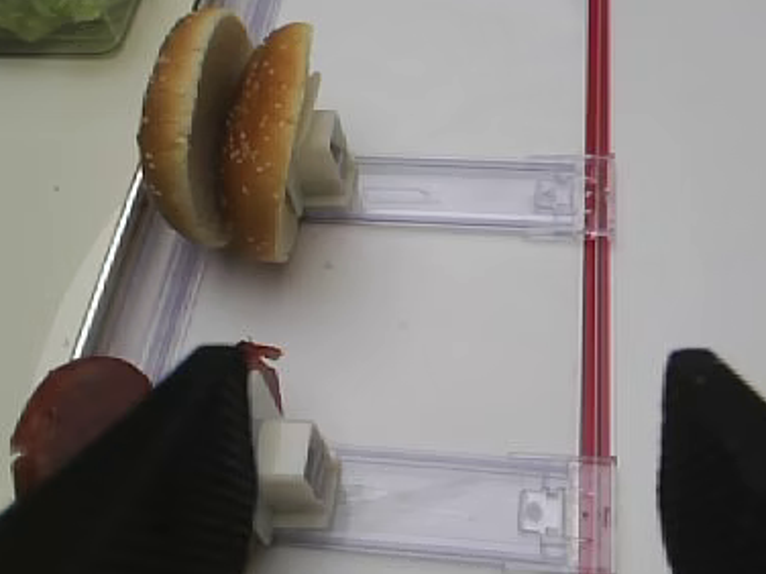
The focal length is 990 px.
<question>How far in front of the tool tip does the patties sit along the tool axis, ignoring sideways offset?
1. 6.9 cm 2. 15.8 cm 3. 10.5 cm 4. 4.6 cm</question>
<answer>2.</answer>
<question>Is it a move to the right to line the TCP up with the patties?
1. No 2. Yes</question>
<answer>1.</answer>
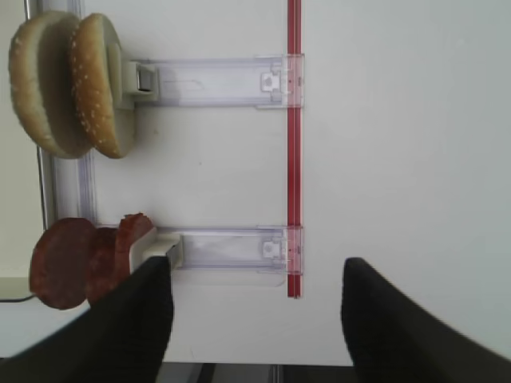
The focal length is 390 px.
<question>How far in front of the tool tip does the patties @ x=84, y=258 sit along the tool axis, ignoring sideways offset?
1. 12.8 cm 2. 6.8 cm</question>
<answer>1.</answer>
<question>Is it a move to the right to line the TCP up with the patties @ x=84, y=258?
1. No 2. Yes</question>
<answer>1.</answer>
